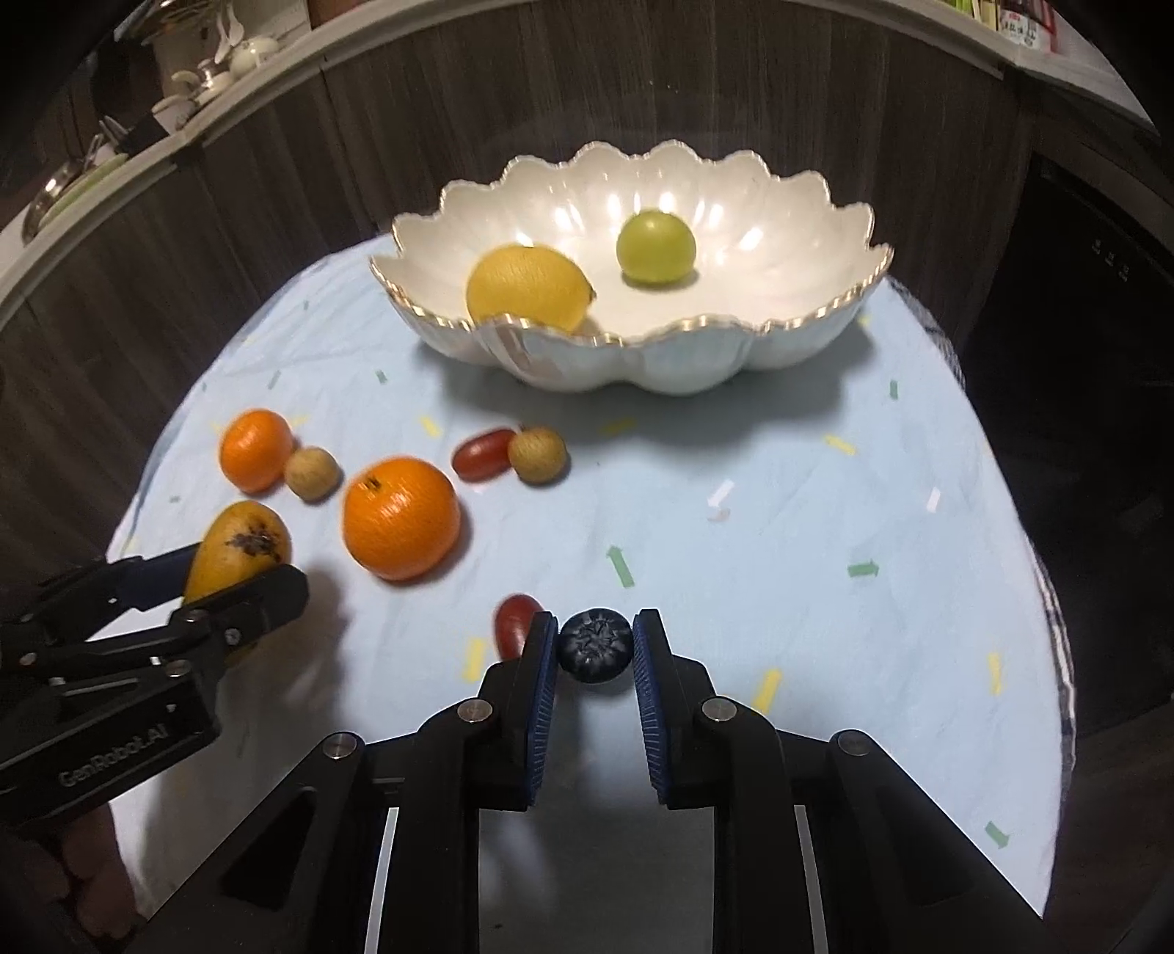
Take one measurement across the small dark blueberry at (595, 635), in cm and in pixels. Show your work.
Actual size ≈ 2.0 cm
Opposite edges: (595, 608), (595, 684)
Size in the image = 684 − 608 = 76 px
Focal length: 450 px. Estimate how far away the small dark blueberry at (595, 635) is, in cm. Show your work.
Distance from the camera = focal length × actual size ÷ size in the image = 450 × 2.0 ÷ 76 = 11.8 cm
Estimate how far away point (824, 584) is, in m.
0.143
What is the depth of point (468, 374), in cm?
22.8
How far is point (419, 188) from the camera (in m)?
0.526
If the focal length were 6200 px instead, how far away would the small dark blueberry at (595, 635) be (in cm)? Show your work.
Distance from the camera = focal length × actual size ÷ size in the image = 6200 × 2.0 ÷ 76 = 163.2 cm
